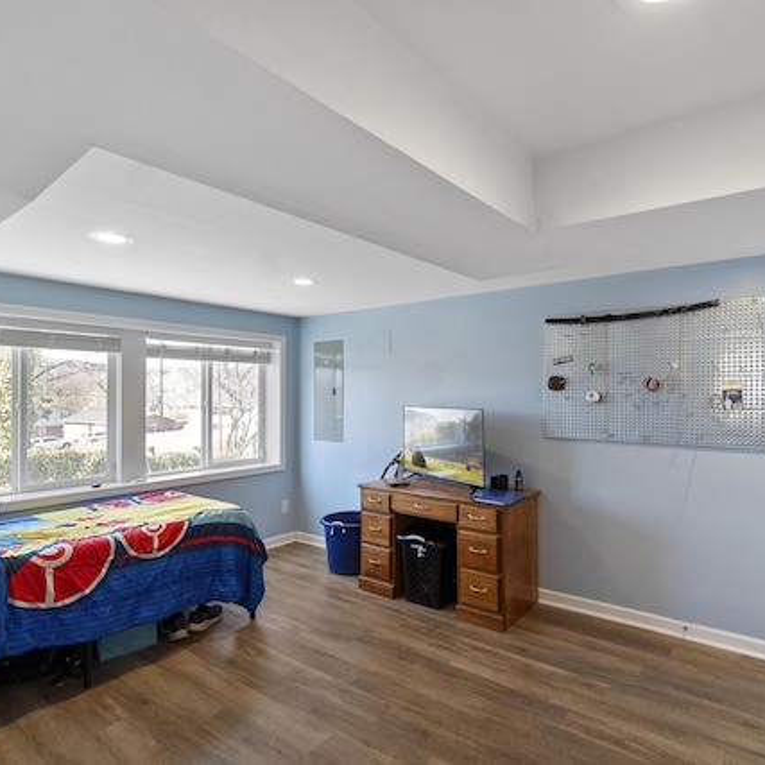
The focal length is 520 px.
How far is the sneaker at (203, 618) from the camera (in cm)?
320.9
